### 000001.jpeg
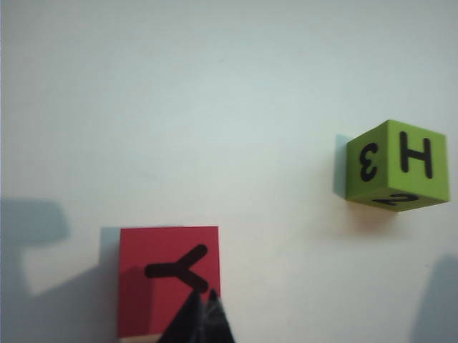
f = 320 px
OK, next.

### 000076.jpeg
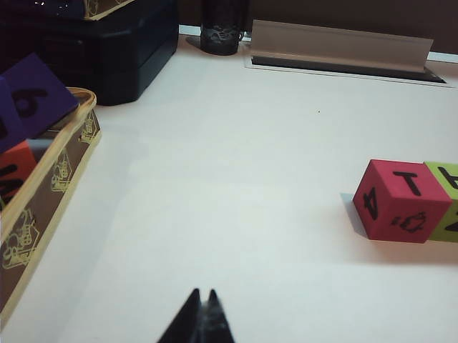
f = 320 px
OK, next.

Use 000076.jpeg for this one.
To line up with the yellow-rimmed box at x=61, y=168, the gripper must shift left.
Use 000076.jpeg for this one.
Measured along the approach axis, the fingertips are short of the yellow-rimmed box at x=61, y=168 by 17 centimeters.
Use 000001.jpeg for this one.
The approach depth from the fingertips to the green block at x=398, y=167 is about 13 centimeters.
